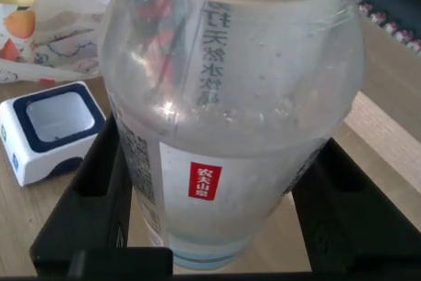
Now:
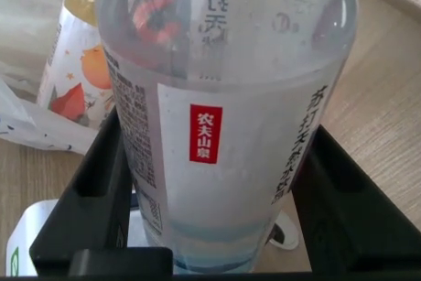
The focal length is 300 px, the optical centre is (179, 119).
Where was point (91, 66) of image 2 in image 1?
[11, 27]
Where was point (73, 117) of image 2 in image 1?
[14, 59]
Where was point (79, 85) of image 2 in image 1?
[9, 39]
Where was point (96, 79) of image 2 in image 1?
[18, 33]
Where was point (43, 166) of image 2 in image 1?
[6, 92]
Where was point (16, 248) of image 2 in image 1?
[2, 125]
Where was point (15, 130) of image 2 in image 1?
out of view
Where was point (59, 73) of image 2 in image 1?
out of view
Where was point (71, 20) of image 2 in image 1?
out of view
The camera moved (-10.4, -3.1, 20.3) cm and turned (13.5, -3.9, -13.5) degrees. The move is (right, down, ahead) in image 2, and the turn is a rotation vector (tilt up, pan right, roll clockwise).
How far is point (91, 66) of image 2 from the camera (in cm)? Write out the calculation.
Match in image 1: (11, 27)
Lens distortion: small
Without the rotation = (11, 27) rotated by (-13.5, 3.9, 13.5) degrees = (61, 71)
Disparity in x = 61 − 91 = -30 px
Pixels from centre = 61 − 179 = -118 px
Depth = (focal length × move right − pixels from centre × move ahead) / disparity = (300 × (-10.4) − (-118) × 20.3) / (-30) = (-3120 − (-2395.4)) / (-30) = -724.6 / (-30) = 24.2 cm
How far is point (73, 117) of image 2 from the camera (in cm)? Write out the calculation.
Match in image 1: (14, 59)
Lens distortion: small
Without the rotation = (14, 59) rotated by (-13.5, 3.9, 13.5) degrees = (53, 99)
Disparity in x = 53 − 73 = -20 px
Pixels from centre = 53 − 179 = -126 px
Depth = (focal length × move right − pixels from centre × move ahead) / disparity = (300 × (-10.4) − (-126) × 20.3) / (-20) = (-3120 − (-2557.8)) / (-20) = -562.2 / (-20) = 28.1 cm
